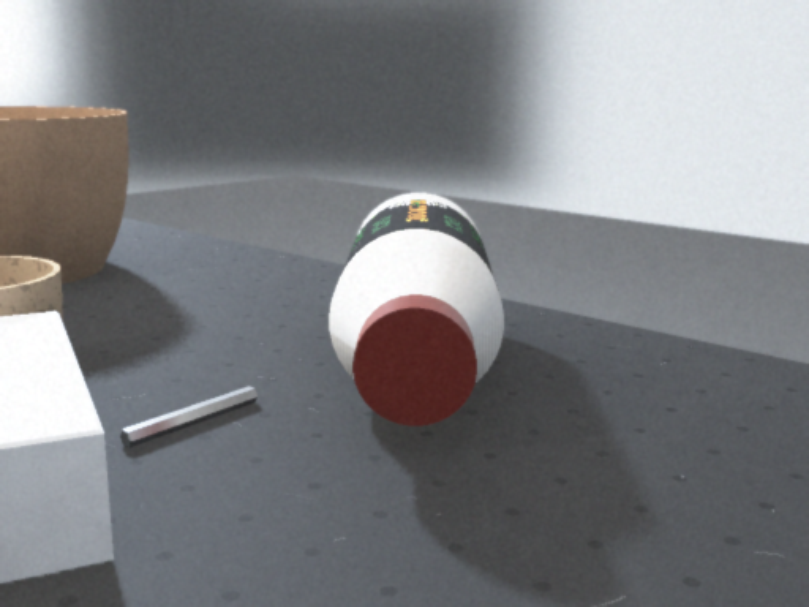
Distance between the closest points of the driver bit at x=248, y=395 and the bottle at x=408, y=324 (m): 0.026 m
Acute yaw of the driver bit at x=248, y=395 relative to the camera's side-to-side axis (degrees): 51 deg
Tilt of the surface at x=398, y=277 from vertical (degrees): 61 deg
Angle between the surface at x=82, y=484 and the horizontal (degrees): 90 deg
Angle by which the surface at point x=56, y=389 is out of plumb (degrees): 90 deg
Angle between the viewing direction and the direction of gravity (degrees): 75 deg
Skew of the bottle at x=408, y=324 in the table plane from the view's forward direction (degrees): 1 deg
